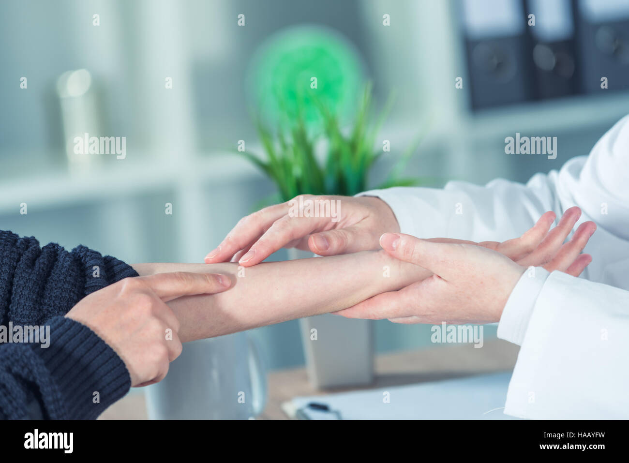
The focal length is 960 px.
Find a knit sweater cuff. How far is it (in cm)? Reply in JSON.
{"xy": [83, 369], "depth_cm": 73.8}
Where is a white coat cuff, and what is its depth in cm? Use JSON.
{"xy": [521, 305], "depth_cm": 86.1}
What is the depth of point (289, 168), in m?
1.156
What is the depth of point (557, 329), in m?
0.839
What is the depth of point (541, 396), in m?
0.839
